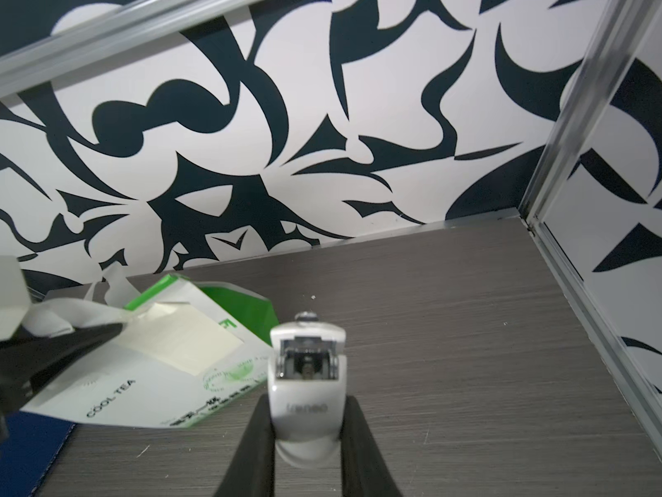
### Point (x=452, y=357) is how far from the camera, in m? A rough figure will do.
0.42 metres

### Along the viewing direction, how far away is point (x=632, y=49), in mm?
345 millimetres

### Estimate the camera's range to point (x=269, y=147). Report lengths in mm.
442 millimetres

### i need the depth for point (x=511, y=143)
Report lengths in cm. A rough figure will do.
47 centimetres

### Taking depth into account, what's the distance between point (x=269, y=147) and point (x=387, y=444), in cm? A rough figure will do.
44 centimetres

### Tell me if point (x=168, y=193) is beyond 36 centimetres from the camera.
Yes

